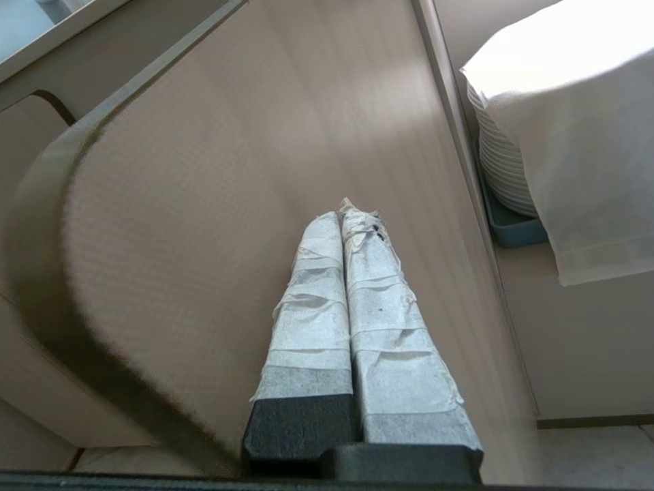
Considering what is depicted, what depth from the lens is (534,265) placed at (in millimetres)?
607

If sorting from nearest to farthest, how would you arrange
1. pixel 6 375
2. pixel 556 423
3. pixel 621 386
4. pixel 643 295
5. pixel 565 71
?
pixel 565 71
pixel 643 295
pixel 621 386
pixel 556 423
pixel 6 375

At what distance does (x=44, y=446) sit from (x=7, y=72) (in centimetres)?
119.4

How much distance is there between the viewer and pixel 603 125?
517mm

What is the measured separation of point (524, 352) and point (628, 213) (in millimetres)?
265

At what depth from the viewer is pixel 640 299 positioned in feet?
1.948

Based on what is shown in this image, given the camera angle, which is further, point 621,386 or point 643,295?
point 621,386

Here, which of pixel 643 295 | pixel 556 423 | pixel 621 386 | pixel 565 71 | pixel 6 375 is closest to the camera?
pixel 565 71

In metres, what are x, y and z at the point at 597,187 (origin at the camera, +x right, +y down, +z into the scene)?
(0.333, -0.071, 0.551)

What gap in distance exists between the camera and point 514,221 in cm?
63.2

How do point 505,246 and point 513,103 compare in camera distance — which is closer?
point 513,103

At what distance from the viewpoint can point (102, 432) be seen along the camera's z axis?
1.164 meters

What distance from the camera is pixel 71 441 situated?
1252mm

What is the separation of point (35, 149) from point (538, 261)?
688mm

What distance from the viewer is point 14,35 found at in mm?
715

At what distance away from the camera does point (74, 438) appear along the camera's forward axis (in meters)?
1.229

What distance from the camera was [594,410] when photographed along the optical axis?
0.779 metres

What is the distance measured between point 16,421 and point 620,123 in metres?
1.535

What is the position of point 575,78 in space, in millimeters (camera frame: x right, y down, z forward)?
(281, -189, 504)

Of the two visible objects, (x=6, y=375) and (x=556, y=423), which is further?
(x=6, y=375)

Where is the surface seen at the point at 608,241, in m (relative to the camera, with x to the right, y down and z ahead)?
(0.355, -0.005, 0.563)

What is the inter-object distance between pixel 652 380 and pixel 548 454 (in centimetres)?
23.1

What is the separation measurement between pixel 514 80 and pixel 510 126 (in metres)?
0.057
